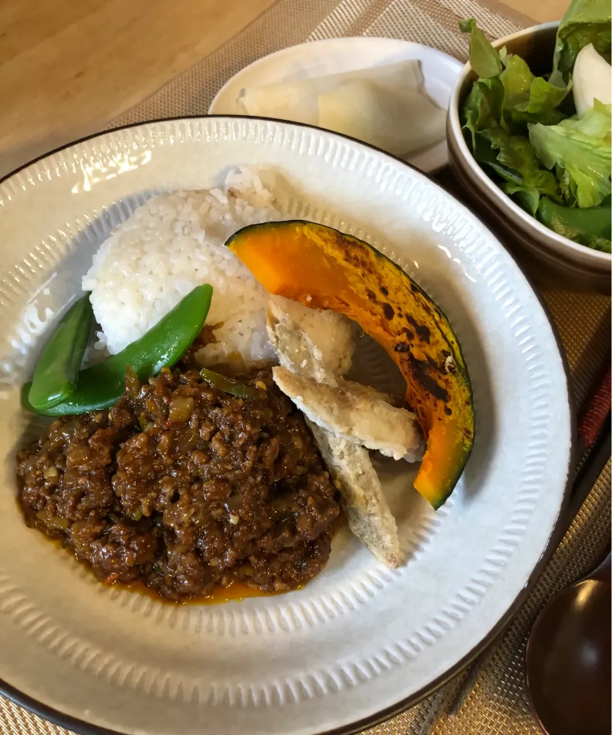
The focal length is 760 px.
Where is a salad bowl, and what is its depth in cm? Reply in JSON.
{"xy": [502, 207], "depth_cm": 27.5}
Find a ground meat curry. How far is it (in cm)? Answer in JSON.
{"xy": [184, 488], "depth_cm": 25.9}
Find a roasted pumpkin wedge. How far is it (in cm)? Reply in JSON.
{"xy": [384, 320], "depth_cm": 27.1}
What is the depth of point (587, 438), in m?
0.279
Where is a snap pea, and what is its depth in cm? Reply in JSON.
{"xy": [136, 357], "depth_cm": 27.7}
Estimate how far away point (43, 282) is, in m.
0.293
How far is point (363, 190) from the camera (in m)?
0.299
